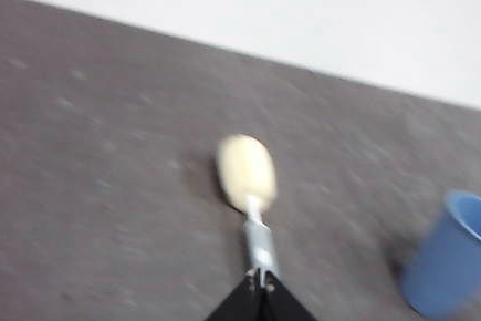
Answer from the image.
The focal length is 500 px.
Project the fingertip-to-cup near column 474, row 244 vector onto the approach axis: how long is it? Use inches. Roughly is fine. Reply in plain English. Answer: Around 11 inches to go.
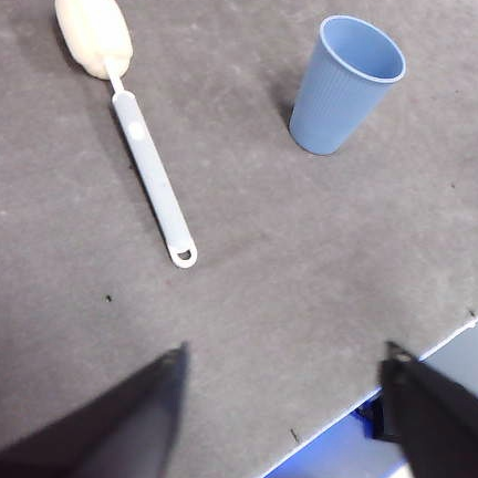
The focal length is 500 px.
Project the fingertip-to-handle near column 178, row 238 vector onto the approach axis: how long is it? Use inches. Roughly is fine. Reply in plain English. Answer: Around 10 inches to go.
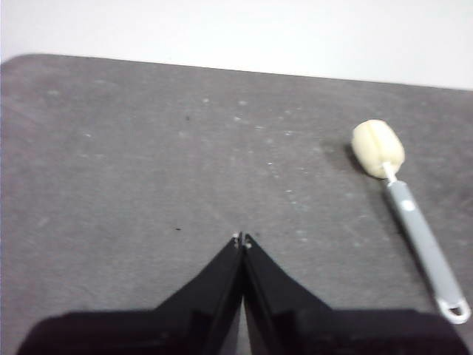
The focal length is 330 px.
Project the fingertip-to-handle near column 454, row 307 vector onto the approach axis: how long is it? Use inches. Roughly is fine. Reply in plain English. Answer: Around 4 inches to go.
